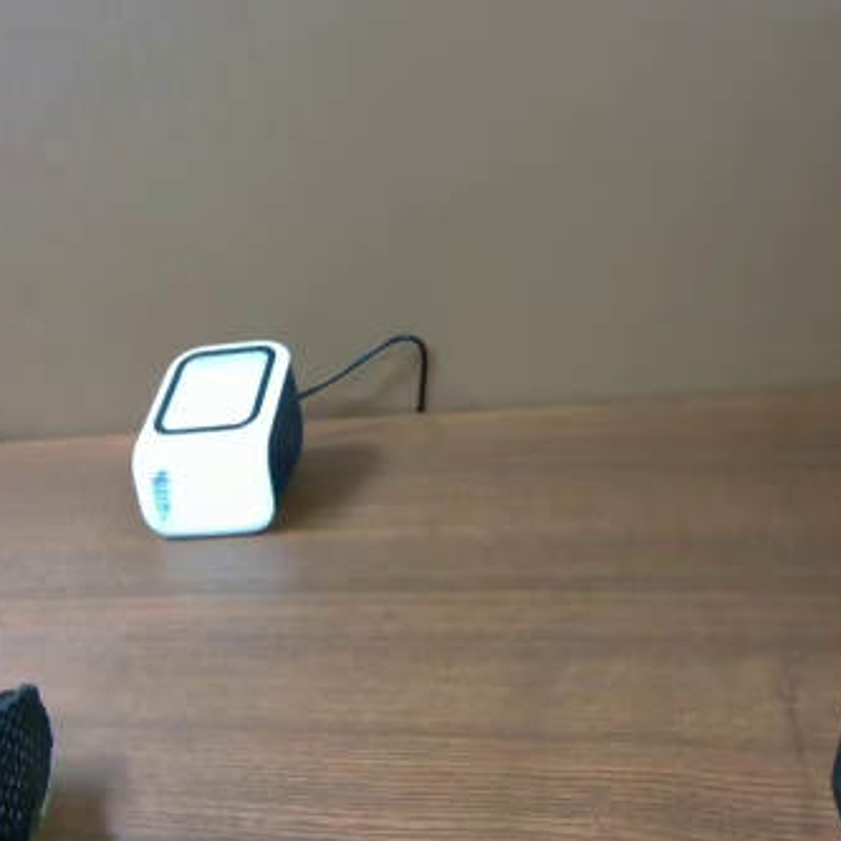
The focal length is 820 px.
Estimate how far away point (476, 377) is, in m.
0.636
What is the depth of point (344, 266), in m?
0.610
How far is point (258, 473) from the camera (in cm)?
49.7
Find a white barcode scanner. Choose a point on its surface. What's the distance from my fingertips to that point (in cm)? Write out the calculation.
Where the fingertips would meet: pixel (440, 732), depth ≈ 9.5 cm
White barcode scanner: pixel (223, 433), depth ≈ 50.5 cm
Ahead = object depth − fingertip depth = 50.5 − 9.5 = 41.0 cm
Right of the fingertips ≈ -13.4 cm
Down from the fingertips ≈ -3.4 cm
Straight-line distance = √(ahead² + right² + down²) = √(41.0² + (-13.4)² + (-3.4)²) = 43.3 cm
